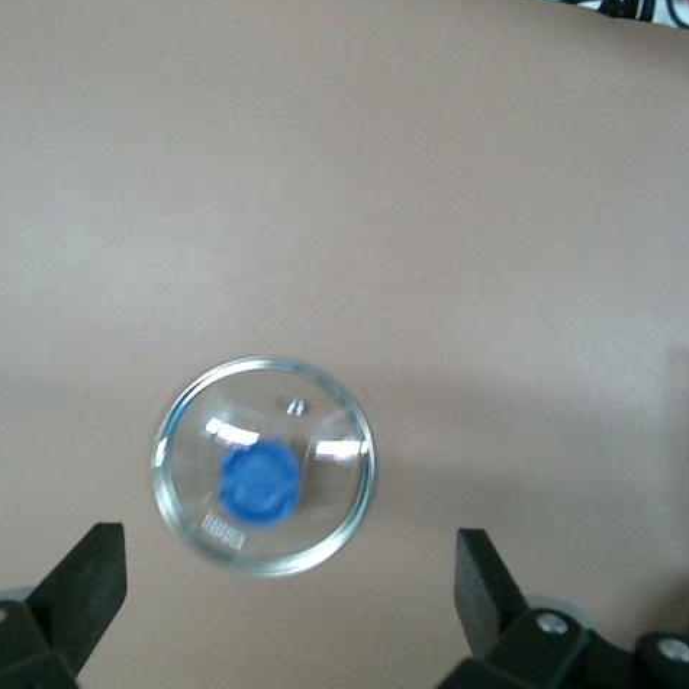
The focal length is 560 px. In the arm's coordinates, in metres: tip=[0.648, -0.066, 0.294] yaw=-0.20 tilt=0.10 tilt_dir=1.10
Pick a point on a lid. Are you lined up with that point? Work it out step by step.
Lid: at (266, 466)
Where the gripper would land: (305, 428)
Gap right in the picture: about -0.027 m
Gap up in the picture: about -0.019 m
Picture right, in the arm's axes = (cos(yaw), sin(yaw)) = (cos(-0.20), sin(-0.20)) = (0.980, -0.199)
Picture up, in the arm's axes = (-sin(yaw), cos(yaw)) = (0.199, 0.980)
Move = gap right * picture right + gap up * picture up = -0.027 * (0.980, -0.199) + (-0.019) * (0.199, 0.980) = (-0.030, -0.013) m
Goal = tip + move = (0.648, -0.066) + (-0.030, -0.013) = (0.618, -0.079) m
Distance to move = sqrt((-0.030)^2 + (-0.013)^2) = 0.033 m
Lined up (within 0.02 m)? 0.033 >= 0.02, so no
